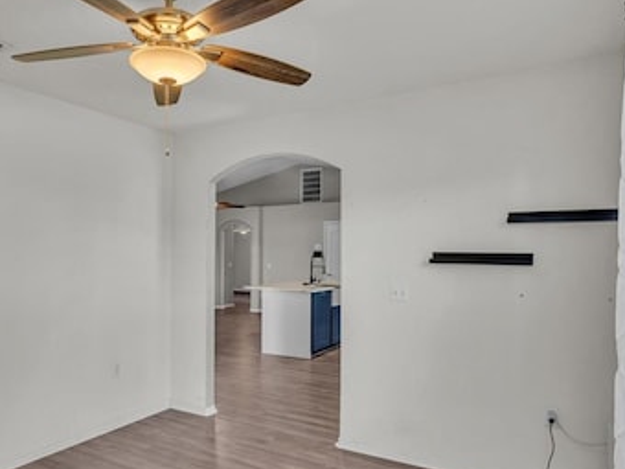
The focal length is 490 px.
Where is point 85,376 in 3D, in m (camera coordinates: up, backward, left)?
(-1.13, -3.66, 1.81)

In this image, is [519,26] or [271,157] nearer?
[519,26]

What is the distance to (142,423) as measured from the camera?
4.04 meters

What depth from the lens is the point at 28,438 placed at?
320 centimetres

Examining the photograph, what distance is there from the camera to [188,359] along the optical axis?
446cm

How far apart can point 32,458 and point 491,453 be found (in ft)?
10.3

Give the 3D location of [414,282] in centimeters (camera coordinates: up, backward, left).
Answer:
(-35, -360, -69)

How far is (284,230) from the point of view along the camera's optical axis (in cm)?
1059

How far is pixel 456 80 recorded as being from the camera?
3.47 metres

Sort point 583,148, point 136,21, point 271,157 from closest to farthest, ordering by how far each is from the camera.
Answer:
point 136,21 → point 583,148 → point 271,157

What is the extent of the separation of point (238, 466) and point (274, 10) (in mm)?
2868

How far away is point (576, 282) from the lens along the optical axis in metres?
3.20

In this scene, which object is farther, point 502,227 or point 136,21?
point 502,227

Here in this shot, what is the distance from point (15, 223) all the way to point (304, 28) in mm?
2298

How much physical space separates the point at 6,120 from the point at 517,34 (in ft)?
10.4

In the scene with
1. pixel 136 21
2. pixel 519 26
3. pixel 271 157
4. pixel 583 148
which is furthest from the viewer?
pixel 271 157

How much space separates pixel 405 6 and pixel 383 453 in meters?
2.92

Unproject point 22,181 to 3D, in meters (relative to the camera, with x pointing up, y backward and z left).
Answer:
(0.37, -3.22, 2.03)

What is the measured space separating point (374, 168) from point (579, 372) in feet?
6.05

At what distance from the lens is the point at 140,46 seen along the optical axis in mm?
1873

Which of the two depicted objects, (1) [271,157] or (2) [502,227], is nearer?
(2) [502,227]

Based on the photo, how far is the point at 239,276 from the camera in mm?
13554

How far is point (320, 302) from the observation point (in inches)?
280
